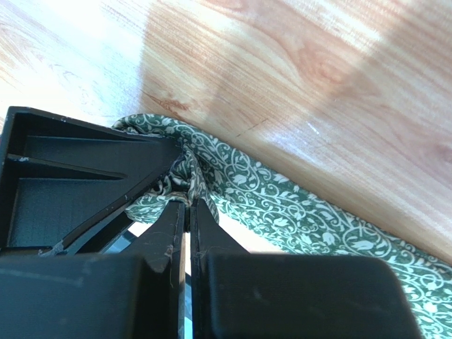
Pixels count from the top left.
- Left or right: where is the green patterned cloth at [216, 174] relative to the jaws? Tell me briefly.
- Should be right.
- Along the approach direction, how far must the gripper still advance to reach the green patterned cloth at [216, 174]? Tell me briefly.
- That'd be 1.8 centimeters.
